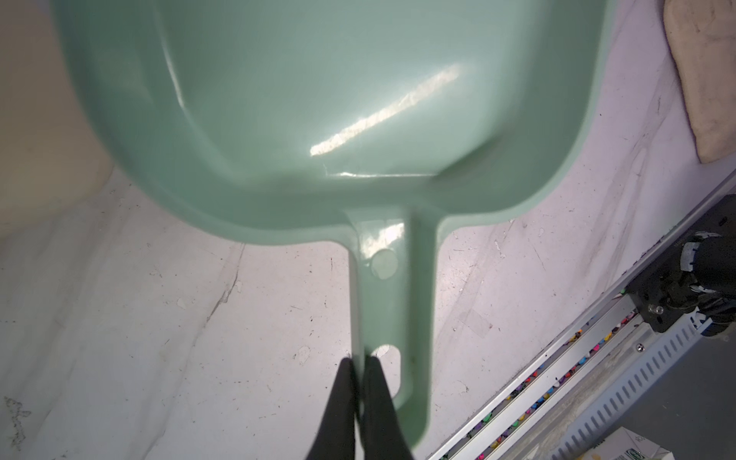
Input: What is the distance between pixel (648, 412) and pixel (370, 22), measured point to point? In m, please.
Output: about 0.525 meters
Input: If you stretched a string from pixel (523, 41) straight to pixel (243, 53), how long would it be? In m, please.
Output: about 0.092 meters
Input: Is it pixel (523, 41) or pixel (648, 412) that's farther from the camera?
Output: pixel (648, 412)
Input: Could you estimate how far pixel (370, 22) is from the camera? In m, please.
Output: about 0.079 meters
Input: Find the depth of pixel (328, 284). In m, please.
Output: about 0.274 meters
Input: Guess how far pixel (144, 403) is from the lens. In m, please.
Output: about 0.252 meters
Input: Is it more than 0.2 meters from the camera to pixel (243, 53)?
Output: no
